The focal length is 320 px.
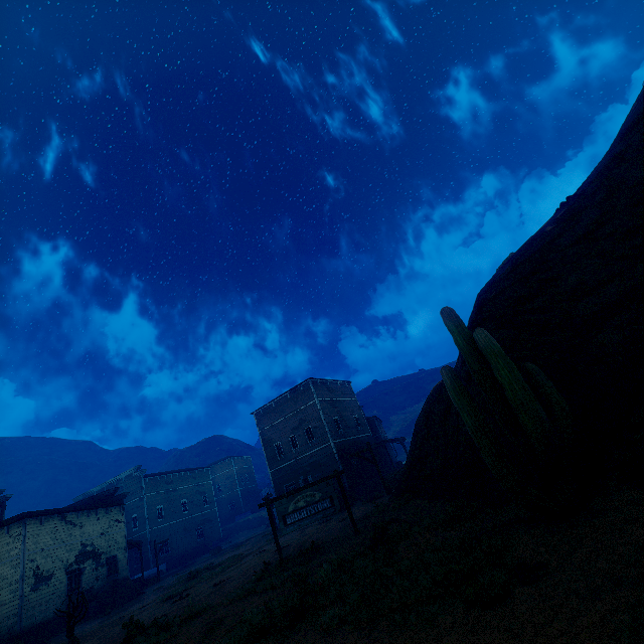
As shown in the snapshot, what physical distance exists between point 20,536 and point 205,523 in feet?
98.3

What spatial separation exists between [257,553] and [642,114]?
25.9 m

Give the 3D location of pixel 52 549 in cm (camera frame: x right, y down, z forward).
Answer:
(-1880, 1591, 2248)

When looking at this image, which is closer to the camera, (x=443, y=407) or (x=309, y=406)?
(x=443, y=407)

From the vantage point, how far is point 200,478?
4978 cm

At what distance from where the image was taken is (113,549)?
90.1ft

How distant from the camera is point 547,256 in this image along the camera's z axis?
33.4 ft

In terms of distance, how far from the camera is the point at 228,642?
5.77m

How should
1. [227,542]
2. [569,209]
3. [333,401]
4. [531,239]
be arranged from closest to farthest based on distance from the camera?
[569,209]
[531,239]
[333,401]
[227,542]

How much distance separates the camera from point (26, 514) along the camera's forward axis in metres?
22.2

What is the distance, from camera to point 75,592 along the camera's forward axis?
22906 millimetres

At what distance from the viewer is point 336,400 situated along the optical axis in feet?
108

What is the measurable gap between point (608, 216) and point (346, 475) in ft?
82.3

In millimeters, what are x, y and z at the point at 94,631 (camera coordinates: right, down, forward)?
(-10374, 14084, 14656)

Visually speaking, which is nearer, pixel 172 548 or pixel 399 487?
pixel 399 487

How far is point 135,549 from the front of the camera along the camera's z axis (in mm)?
39156

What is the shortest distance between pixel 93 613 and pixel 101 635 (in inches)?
536

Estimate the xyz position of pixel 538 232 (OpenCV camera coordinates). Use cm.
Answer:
(848, -348, 1259)

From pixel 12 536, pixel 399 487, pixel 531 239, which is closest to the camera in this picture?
pixel 531 239

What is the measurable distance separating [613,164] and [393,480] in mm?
18293

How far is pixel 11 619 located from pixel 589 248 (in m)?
34.2

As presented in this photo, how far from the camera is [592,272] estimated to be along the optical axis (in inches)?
332

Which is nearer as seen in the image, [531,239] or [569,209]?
[569,209]
